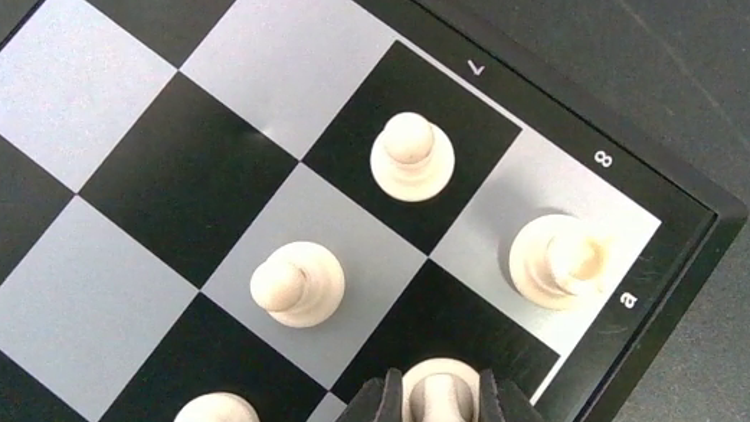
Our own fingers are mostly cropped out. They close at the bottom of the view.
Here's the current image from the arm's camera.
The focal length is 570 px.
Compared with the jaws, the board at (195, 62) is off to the left.
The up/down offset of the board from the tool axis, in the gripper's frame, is 5.0 centimeters up.
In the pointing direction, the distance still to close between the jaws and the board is 4.3 centimeters.
